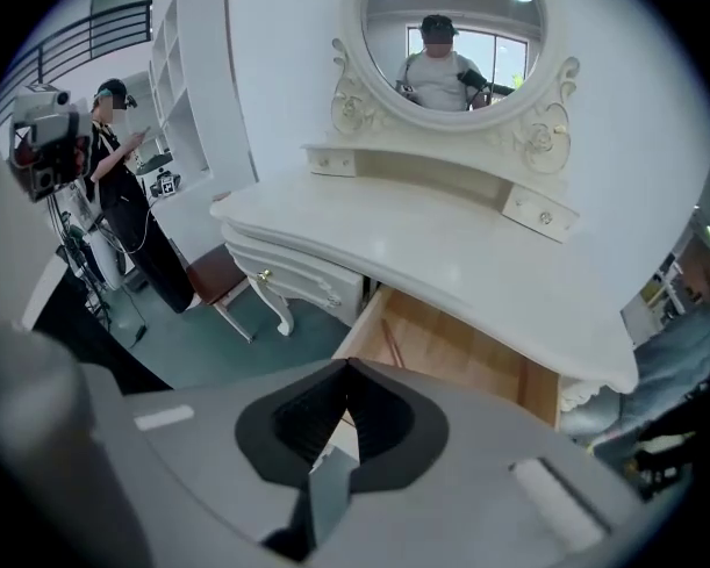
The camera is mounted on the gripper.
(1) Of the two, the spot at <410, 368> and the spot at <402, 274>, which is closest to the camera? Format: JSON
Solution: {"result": "spot at <402, 274>"}
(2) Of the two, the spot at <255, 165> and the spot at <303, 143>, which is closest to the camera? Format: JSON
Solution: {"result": "spot at <303, 143>"}
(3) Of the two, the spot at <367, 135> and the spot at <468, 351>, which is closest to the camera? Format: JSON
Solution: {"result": "spot at <468, 351>"}
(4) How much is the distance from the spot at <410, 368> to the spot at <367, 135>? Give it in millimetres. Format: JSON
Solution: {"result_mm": 597}
